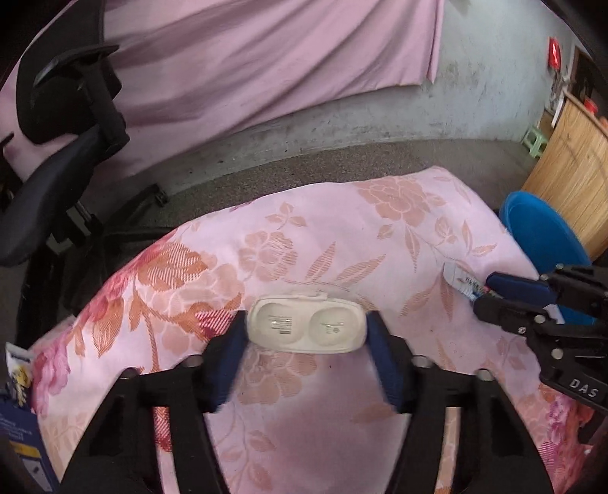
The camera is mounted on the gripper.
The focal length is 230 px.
[INFO] closer one (the spot at pixel [430, 240], the spot at pixel [445, 110]): spot at pixel [430, 240]
[INFO] closer one (the spot at pixel [468, 203], the spot at pixel [417, 159]): spot at pixel [468, 203]
[INFO] closer one (the spot at pixel [181, 273], the spot at pixel [285, 422]): spot at pixel [285, 422]
